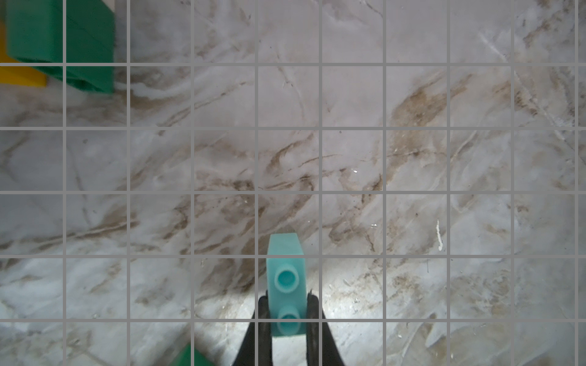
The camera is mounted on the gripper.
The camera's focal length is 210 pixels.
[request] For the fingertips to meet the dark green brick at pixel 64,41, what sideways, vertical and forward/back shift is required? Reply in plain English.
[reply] The dark green brick at pixel 64,41 is 9.1 centimeters to the left, 10.1 centimeters up and 3.7 centimeters forward.
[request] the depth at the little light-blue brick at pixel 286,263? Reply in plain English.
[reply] I'd say 8.3 centimeters.
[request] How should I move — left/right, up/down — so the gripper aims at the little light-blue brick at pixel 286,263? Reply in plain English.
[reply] Move 0.1 centimeters to the left and 2.6 centimeters up to align with the little light-blue brick at pixel 286,263.
